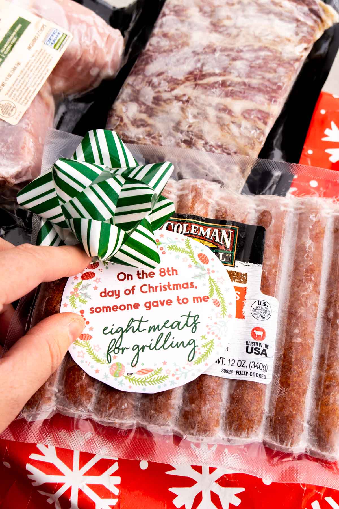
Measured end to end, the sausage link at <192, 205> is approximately 124 mm.
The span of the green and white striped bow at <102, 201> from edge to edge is 65 mm.
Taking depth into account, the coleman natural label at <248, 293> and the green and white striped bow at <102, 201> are 84 mm apart.
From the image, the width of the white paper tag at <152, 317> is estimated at 83 mm.
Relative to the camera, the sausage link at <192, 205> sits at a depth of 259 mm.
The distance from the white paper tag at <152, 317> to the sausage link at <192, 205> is 60 mm.
